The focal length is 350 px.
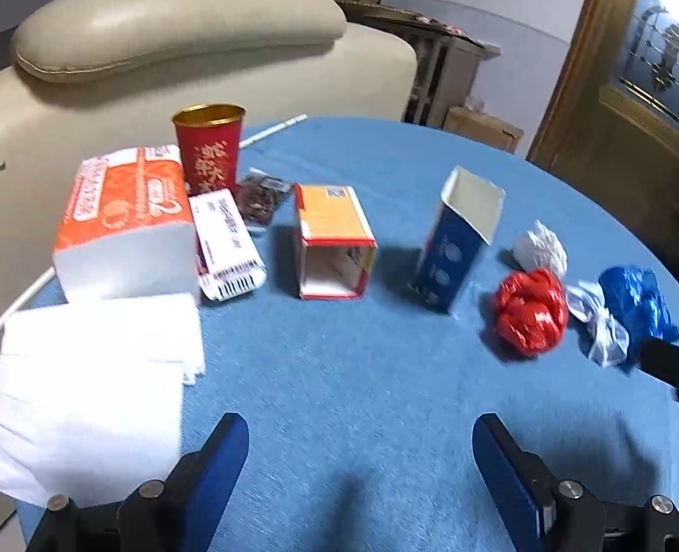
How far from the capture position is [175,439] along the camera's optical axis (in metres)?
0.141

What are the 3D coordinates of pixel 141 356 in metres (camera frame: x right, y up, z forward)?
(-0.107, -0.039, 0.164)

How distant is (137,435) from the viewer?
136mm

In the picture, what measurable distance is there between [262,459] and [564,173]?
8.881ft

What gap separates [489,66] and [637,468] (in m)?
2.601

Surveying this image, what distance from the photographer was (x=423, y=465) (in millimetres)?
166

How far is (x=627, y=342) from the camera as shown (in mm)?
229

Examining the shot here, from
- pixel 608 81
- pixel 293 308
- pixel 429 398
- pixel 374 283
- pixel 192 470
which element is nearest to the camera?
pixel 192 470

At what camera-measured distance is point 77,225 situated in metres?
0.161

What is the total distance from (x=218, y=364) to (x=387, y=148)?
0.414 metres

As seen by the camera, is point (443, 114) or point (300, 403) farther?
point (443, 114)

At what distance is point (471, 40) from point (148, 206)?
2240 mm

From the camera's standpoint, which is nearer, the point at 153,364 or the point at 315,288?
the point at 153,364

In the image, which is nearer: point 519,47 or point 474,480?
point 474,480

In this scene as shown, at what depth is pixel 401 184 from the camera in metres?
0.411

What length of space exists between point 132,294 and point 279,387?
10.8 centimetres

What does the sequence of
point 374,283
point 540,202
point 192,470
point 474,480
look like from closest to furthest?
1. point 192,470
2. point 474,480
3. point 374,283
4. point 540,202

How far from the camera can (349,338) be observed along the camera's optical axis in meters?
0.227

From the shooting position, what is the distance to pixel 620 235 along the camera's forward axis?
0.471 meters

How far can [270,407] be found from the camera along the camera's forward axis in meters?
0.183

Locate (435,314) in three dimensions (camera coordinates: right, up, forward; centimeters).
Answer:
(7.1, -2.8, 25.4)

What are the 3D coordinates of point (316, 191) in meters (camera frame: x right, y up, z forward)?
(-0.018, 0.066, 0.271)
